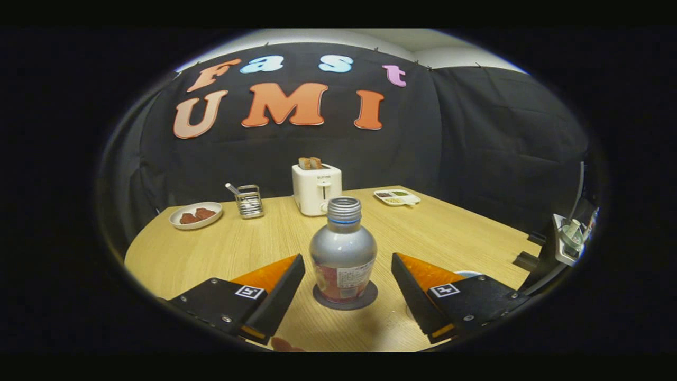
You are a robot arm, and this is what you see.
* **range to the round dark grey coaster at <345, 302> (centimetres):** 18.1
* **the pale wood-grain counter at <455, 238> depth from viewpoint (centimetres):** 33.1
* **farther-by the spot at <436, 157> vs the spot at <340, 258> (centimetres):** 70.6
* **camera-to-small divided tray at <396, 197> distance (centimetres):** 55.4
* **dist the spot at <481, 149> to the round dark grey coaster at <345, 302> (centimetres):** 89.1
